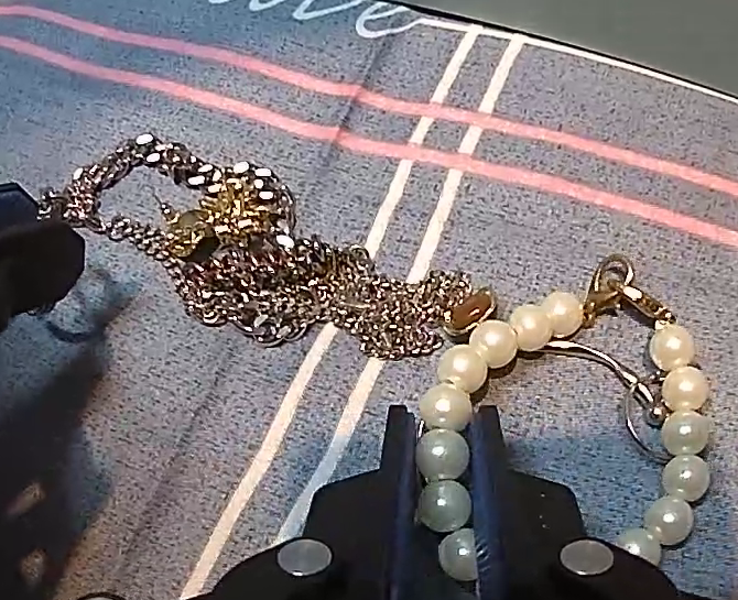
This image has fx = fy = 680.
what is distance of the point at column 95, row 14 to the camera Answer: 205 millimetres.
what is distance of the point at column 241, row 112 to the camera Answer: 182 millimetres.
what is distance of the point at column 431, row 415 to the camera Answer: 135 millimetres.
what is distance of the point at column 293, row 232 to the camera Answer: 167 millimetres.
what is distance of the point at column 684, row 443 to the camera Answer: 125 millimetres.
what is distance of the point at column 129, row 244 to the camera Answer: 170 millimetres.
